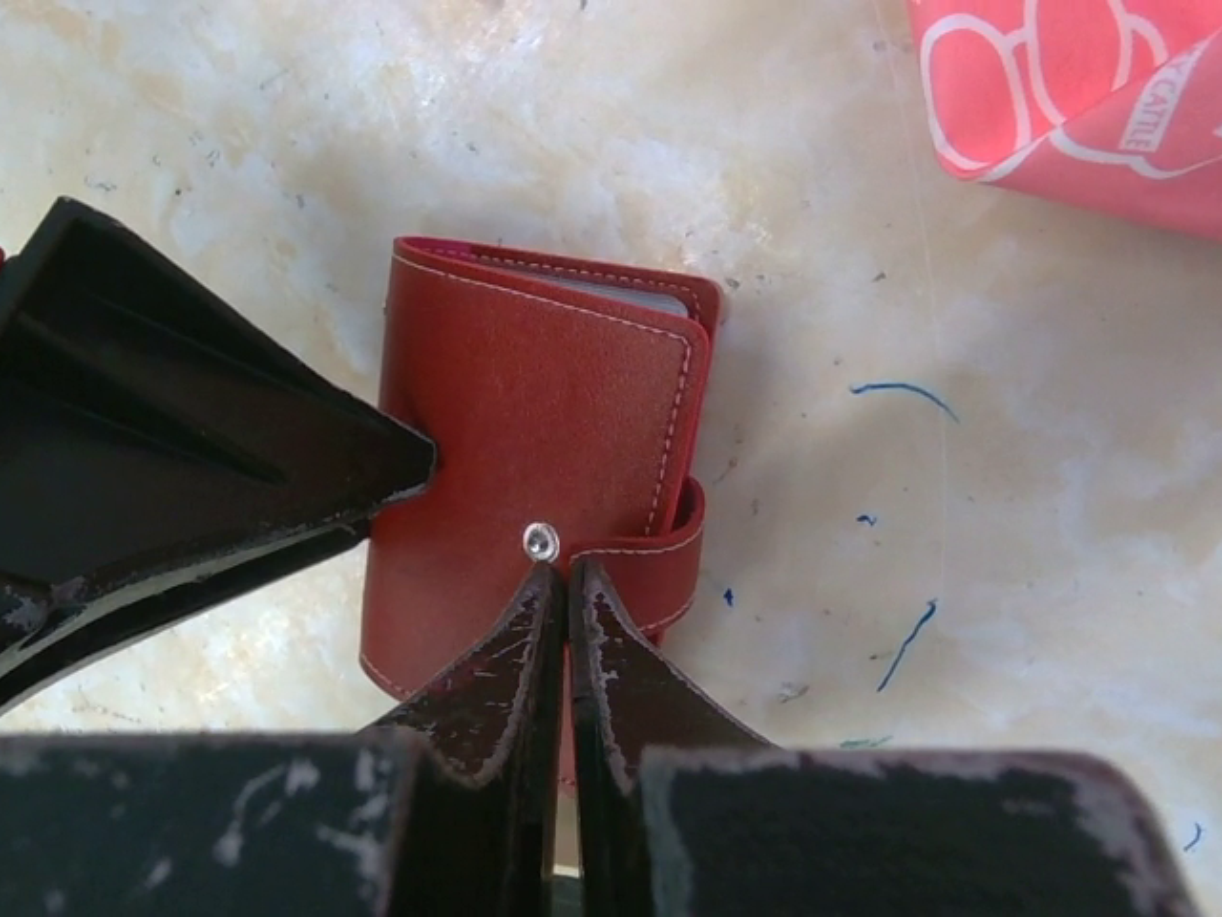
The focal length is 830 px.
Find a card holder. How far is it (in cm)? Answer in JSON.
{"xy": [547, 348], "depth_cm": 15.8}
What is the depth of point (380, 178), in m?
0.194
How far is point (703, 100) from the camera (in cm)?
16.5
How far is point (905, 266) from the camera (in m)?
0.159
